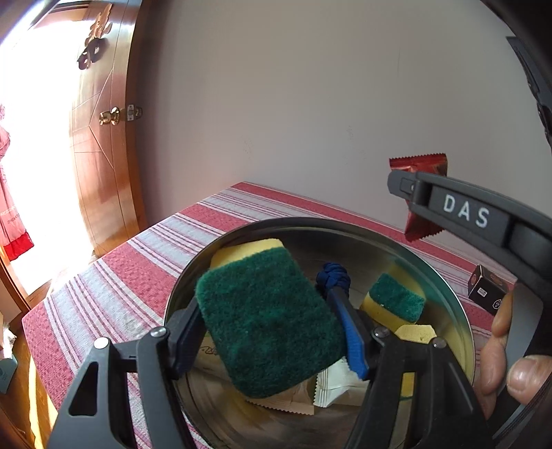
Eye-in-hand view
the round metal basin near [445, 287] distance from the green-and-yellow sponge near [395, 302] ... 6.0 cm
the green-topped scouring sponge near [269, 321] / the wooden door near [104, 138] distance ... 86.1 cm
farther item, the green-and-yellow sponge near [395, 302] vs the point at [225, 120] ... the point at [225, 120]
